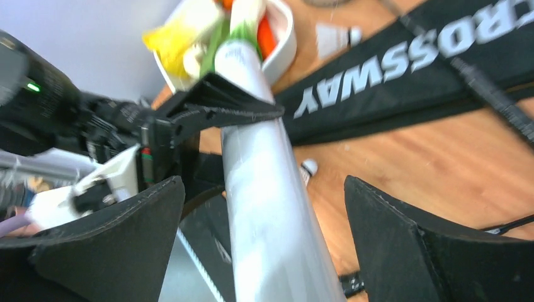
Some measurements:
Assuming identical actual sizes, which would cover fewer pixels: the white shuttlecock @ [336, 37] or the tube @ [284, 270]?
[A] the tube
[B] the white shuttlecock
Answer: [B]
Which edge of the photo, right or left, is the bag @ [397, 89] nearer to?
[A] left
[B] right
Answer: [B]
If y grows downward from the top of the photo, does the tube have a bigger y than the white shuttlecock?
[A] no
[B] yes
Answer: [B]
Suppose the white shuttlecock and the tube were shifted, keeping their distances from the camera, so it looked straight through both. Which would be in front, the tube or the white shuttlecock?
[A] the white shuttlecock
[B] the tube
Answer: [B]
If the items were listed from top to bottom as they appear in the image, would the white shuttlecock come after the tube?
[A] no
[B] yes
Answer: [A]
